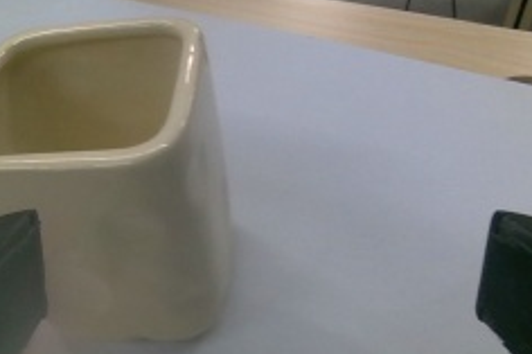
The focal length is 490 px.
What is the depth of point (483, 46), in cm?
36.5
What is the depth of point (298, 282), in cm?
22.1
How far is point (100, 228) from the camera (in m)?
0.145
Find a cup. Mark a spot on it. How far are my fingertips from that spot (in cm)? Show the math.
Where the fingertips would meet: pixel (254, 226), depth ≈ 11.2 cm
Cup: pixel (77, 131), depth ≈ 21.2 cm
Ahead = object depth − fingertip depth = 21.2 − 11.2 = 10.0 cm
Right of the fingertips ≈ -6.8 cm
Down from the fingertips ≈ -3.5 cm
Straight-line distance = √(ahead² + right² + down²) = √(10.0² + (-6.8)² + (-3.5)²) = 12.6 cm
